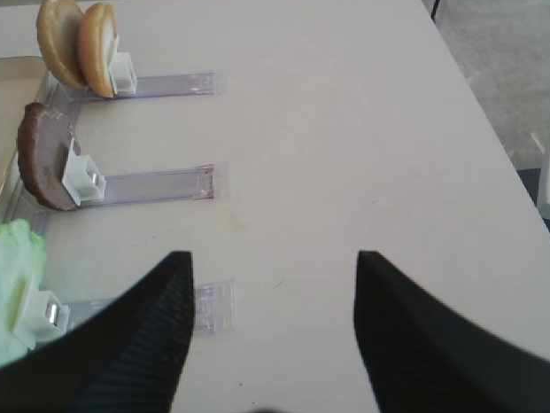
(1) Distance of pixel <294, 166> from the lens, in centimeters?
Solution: 39.4 centimeters.
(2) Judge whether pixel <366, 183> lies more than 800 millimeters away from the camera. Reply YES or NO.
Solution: NO.
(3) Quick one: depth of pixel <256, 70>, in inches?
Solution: 18.8 inches.
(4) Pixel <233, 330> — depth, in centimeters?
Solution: 30.4 centimeters.
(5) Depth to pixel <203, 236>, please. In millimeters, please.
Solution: 347 millimeters.
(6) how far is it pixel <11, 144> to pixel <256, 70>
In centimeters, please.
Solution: 25.4 centimeters.
